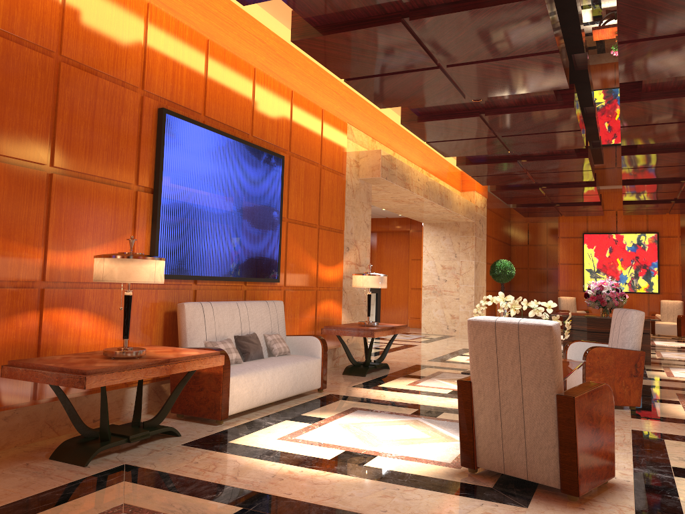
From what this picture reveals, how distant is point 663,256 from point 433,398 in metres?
13.4

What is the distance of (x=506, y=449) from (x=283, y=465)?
53.1 inches

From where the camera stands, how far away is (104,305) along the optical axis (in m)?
4.52

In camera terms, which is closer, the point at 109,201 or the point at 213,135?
the point at 109,201

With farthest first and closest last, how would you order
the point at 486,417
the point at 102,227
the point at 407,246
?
1. the point at 407,246
2. the point at 102,227
3. the point at 486,417

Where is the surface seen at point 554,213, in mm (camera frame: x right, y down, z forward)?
(5948, -544, 16599)

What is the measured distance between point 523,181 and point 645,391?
569 cm

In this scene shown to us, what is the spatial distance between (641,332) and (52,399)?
526cm

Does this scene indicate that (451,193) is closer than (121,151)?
No

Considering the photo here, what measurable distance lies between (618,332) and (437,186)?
231 inches

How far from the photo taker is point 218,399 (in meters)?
4.63

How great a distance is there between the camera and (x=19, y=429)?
3.93m

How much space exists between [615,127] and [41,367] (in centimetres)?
1045

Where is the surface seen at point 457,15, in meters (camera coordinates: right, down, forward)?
(0.91, -1.73, 4.70)

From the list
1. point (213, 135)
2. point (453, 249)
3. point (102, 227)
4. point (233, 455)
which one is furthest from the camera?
point (453, 249)

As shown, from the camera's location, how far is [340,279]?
826cm

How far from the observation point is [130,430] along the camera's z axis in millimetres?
3965

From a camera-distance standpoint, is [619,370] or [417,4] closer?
[417,4]

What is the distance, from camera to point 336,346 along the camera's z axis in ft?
26.9

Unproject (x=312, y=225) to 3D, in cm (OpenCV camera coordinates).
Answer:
(-39, -9, 758)

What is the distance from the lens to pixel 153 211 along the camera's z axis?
4.98 metres

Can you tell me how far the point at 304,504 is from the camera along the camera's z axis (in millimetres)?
3040

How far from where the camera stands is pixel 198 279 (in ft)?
17.8
